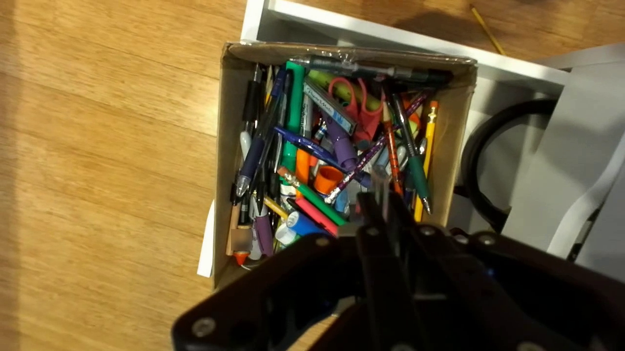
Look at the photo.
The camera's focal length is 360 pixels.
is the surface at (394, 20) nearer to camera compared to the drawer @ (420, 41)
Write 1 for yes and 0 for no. 0
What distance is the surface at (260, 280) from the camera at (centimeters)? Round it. 10 centimeters
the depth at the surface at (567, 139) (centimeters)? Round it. 30 centimeters
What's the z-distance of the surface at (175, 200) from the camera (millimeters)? 960 millimeters
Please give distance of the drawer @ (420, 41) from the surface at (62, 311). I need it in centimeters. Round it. 129 centimeters
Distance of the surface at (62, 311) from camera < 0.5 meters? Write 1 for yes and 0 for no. 0
